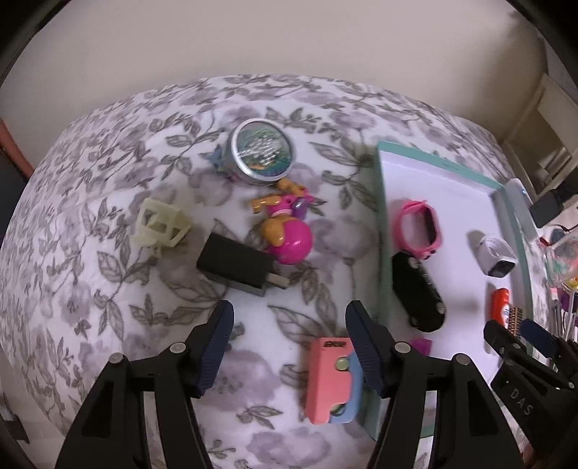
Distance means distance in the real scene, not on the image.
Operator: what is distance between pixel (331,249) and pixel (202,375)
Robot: About 155 mm.
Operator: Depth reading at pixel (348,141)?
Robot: Depth: 254 mm.
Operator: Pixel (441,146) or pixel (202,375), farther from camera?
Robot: The more distant is pixel (441,146).
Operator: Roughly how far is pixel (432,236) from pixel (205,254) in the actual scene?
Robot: That's roughly 205 mm.
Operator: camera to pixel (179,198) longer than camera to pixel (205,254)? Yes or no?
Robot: Yes.
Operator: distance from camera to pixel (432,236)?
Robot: Roughly 185 mm from the viewpoint.
